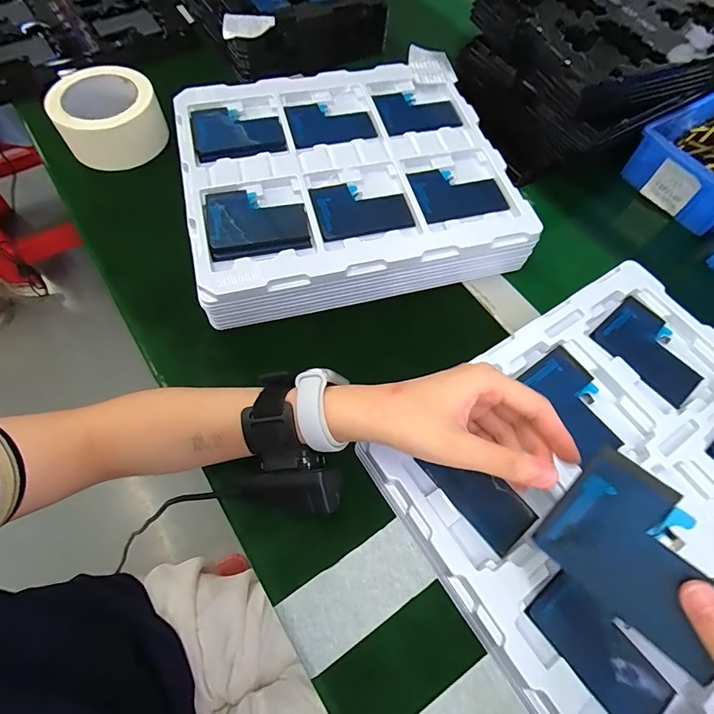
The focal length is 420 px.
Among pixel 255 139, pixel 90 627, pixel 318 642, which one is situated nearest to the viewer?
pixel 318 642

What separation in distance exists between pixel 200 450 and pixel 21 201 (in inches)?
59.43

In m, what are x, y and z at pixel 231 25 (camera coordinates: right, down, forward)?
(-0.154, -0.407, 0.514)

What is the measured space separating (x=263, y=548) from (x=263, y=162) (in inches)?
14.52

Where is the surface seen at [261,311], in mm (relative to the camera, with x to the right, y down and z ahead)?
(-90, -43, 395)

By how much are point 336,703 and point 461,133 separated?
53.5cm

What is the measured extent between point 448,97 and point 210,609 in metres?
0.65

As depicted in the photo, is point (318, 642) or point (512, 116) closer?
point (318, 642)

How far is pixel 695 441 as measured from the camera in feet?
1.09

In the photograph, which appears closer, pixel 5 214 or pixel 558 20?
pixel 558 20

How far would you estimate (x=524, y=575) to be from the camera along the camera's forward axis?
284mm

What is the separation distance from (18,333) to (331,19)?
1267 millimetres

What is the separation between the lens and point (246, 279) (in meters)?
0.37

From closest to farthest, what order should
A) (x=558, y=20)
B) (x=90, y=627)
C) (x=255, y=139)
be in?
(x=90, y=627), (x=255, y=139), (x=558, y=20)

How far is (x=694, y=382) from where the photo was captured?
1.195 feet

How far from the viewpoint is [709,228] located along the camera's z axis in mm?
474

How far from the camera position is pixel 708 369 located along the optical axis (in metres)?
0.37

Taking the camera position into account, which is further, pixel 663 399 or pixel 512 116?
pixel 512 116

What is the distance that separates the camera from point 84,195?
0.48 meters

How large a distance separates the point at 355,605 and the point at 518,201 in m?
0.39

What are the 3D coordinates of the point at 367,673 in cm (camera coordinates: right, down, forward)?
(0.7, 21.9, 29.0)

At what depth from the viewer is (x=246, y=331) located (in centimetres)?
40.6

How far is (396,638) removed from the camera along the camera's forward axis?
29.9 cm
